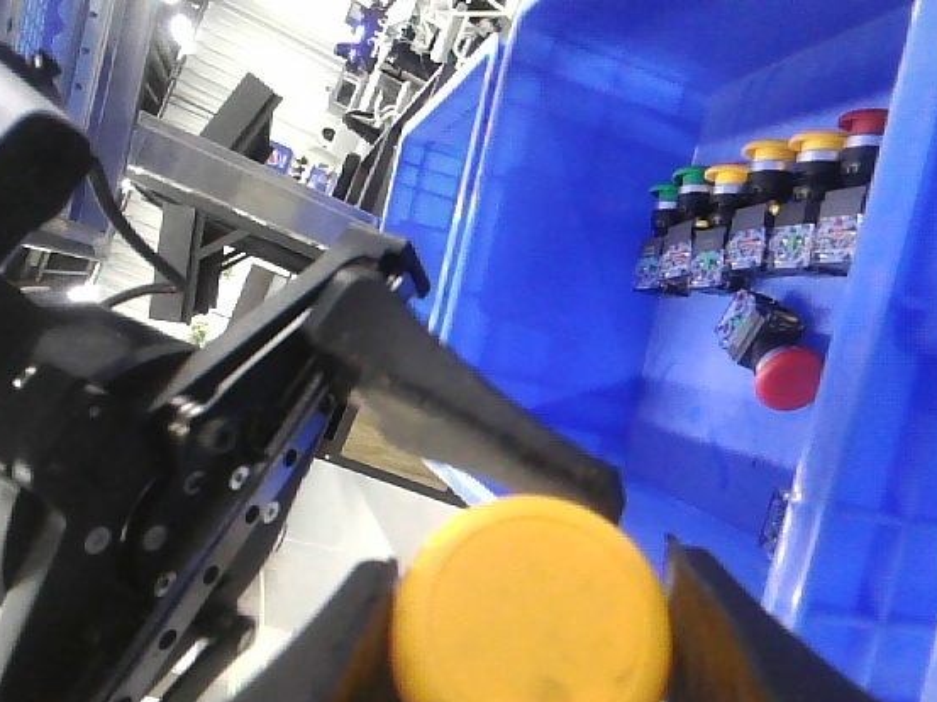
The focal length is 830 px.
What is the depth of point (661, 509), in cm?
53.5
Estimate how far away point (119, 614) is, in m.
0.171
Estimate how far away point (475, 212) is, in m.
0.578
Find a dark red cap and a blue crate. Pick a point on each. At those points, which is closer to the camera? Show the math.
Dark red cap: at (790, 372), depth ≈ 42.6 cm
Blue crate: at (598, 105), depth ≈ 59.5 cm
Compare the depths: 42.6 < 59.5
Closer to the camera: dark red cap
